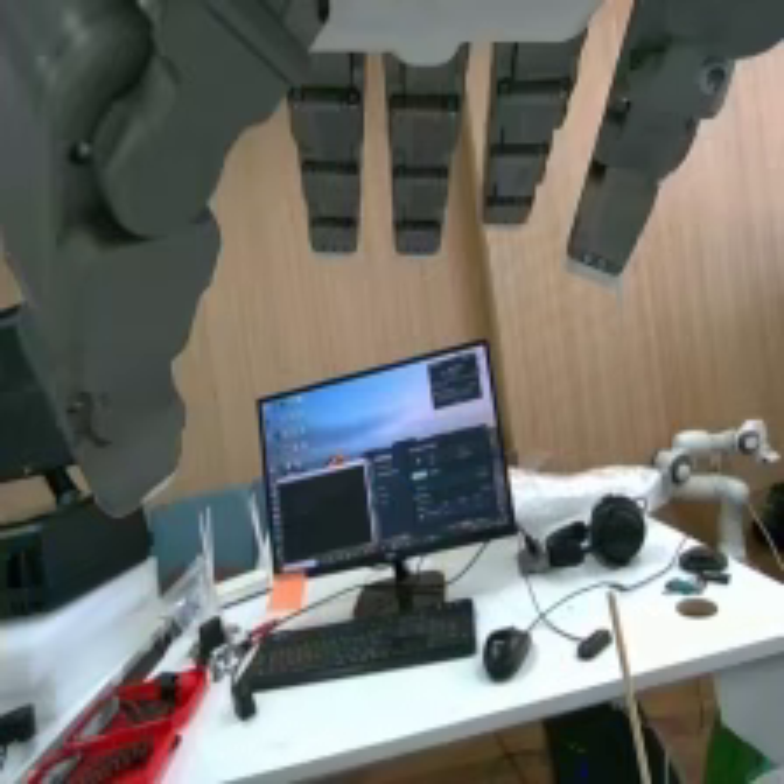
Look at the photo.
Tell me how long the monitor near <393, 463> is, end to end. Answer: ~20.4 in
